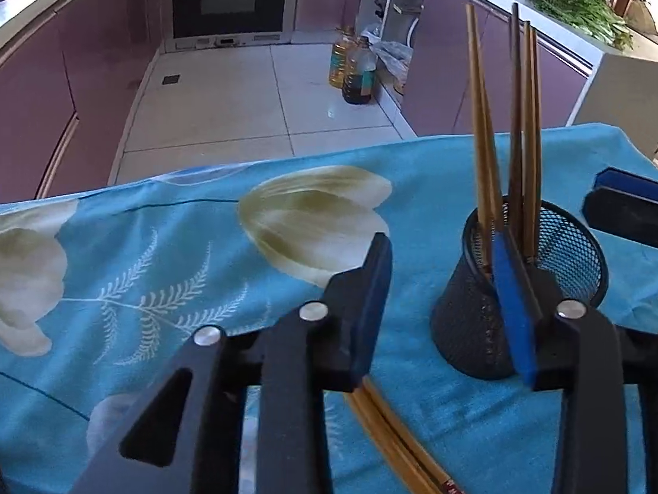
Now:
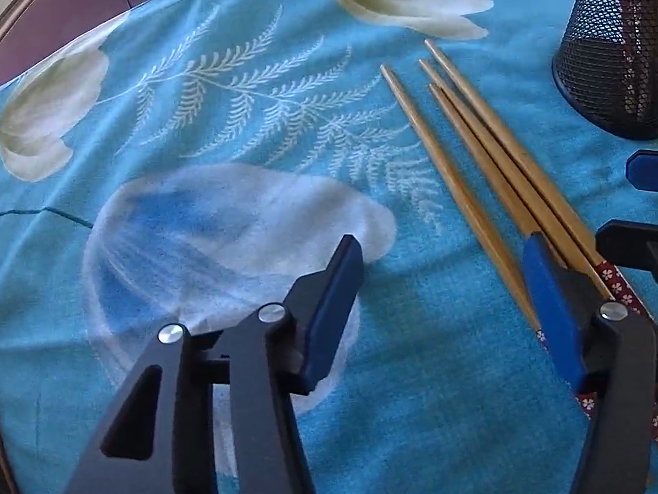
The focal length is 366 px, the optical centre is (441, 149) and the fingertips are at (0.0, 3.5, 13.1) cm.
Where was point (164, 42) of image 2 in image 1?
[115, 258]
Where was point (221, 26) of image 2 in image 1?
[162, 258]
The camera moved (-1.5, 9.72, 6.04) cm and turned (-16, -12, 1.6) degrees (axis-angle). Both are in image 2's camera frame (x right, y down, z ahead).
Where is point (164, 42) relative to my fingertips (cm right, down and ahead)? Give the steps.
In image 1: (115, 258)
Lens distortion: too large to triangulate
Estimated depth ≈ 17.9 cm
Right of the camera ≈ -18.0 cm
Down from the camera ≈ -6.9 cm
Offset = (right, down, depth) - fingertips = (-18.0, -6.9, 17.9) - (0.0, 3.5, 13.1) = (-18.0, -10.4, 4.8) cm
Would closing now pinch that exact spot? no
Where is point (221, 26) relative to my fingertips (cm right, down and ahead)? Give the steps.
In image 1: (162, 258)
Lens distortion: too large to triangulate
Estimated depth ≈ 18.8 cm
Right of the camera ≈ -13.7 cm
Down from the camera ≈ -7.6 cm
Offset = (right, down, depth) - fingertips = (-13.7, -7.6, 18.8) - (0.0, 3.5, 13.1) = (-13.7, -11.1, 5.7) cm
Would closing now pinch that exact spot? no
